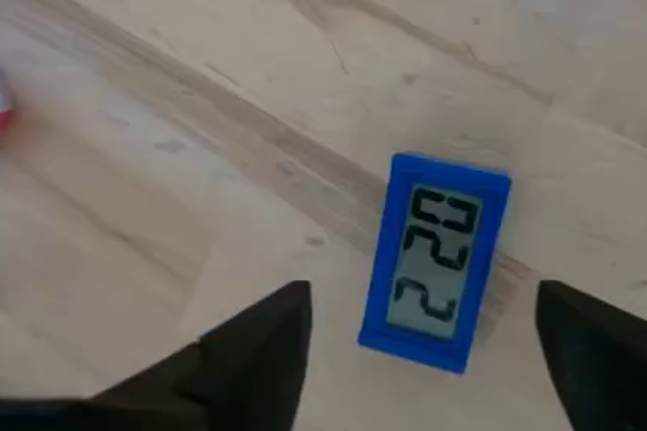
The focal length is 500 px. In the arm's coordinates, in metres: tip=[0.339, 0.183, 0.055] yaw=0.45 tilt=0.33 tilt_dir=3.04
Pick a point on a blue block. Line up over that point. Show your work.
Blue block: at (436, 261)
Where the gripper would land: (450, 256)
Gap right in the image: about -0.004 m
Gap up in the image: about -0.002 m
Image right, in the arm's axes = (cos(yaw), sin(yaw)) = (cos(0.45), sin(0.45)) = (0.900, 0.435)
Image up, in the arm's axes = (-sin(yaw), cos(yaw)) = (-0.435, 0.900)
Move = gap right * image right + gap up * image up = -0.004 * (0.900, 0.435) + (-0.002) * (-0.435, 0.900) = (-0.003, -0.004) m
New position = tip + move = (0.339, 0.183) + (-0.003, -0.004) = (0.336, 0.179) m
Length of the move = sqrt((-0.003)^2 + (-0.004)^2) = 0.005 m
Lined up already (within 0.02 m)? 0.005 < 0.02, so yes
